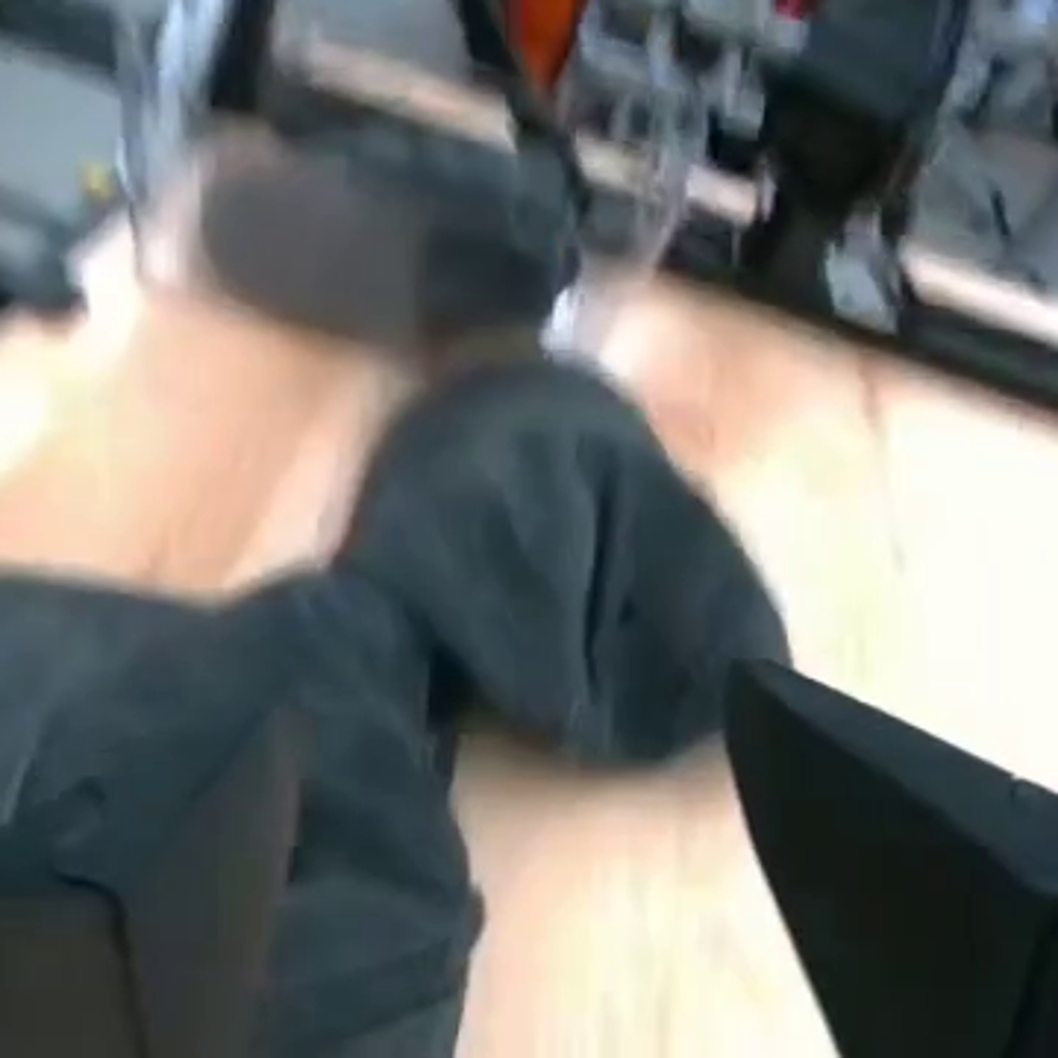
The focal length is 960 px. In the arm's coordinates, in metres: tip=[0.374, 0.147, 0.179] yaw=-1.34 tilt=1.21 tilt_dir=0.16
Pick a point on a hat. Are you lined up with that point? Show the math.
Hat: at (86, 733)
Where the gripper would land, going straight down: below the picture
Offset right in the picture ≈ -0.071 m
Offset up in the picture ≈ 0.080 m
Picture right, in the arm's axes = (cos(yaw), sin(yaw)) = (cos(-1.34), sin(-1.34)) = (0.229, -0.973)
Picture up, in the arm's axes = (-sin(yaw), cos(yaw)) = (0.973, 0.229)
Move = offset right × picture right + offset up × picture up = -0.071 × (0.229, -0.973) + 0.080 × (0.973, 0.229) = (0.062, 0.087) m
New position = tip + move = (0.374, 0.147) + (0.062, 0.087) = (0.436, 0.234) m
Length of the move = √(0.062² + 0.087²) = 0.107 m
Lined up (within 0.02 m)? 0.107 ≥ 0.02, so no
